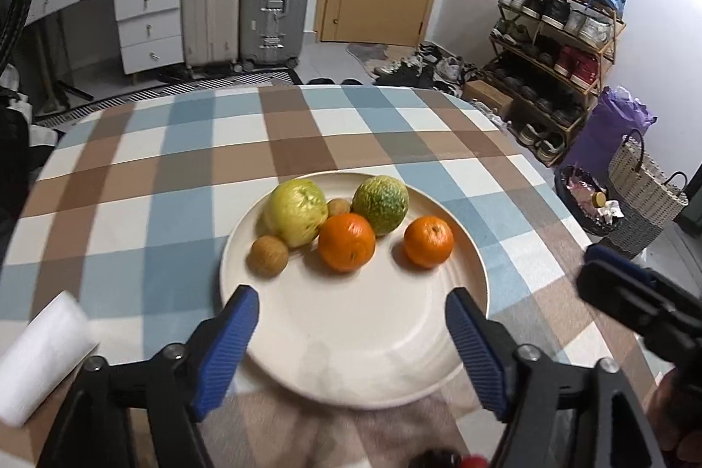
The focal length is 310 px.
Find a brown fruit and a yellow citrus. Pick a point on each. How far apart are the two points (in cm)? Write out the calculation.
Brown fruit: pixel (269, 255), depth ≈ 20.4 cm
Yellow citrus: pixel (295, 217), depth ≈ 21.0 cm
Offset in the image plane ≈ 3.2 cm
Depth offset = 21.0 − 20.4 = 0.6 cm
Distance = √(offset in the image plane² + depth offset²) = √(3.2² + 0.6²) = 3.3 cm
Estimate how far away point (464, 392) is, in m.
0.178
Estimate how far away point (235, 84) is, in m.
1.382
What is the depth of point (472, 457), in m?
0.139
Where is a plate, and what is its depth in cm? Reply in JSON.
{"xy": [355, 359], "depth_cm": 18.6}
